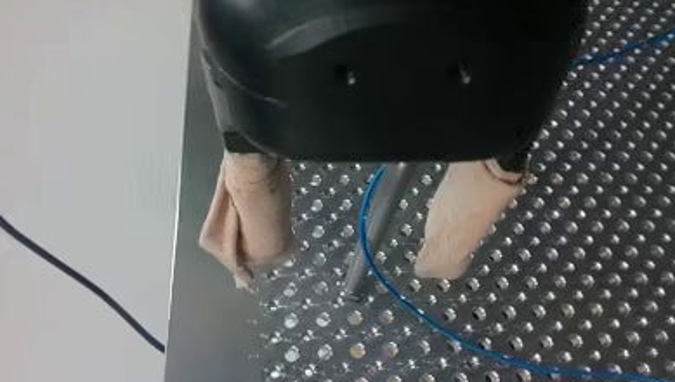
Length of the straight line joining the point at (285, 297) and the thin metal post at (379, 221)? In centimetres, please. roughly 11.5 cm
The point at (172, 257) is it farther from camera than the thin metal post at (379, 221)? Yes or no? yes
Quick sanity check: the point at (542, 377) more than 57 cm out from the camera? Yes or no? no
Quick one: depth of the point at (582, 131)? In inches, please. roughly 16.6 in
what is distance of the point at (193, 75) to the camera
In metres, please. roughly 0.404 m
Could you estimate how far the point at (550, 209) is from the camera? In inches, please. roughly 15.1 in
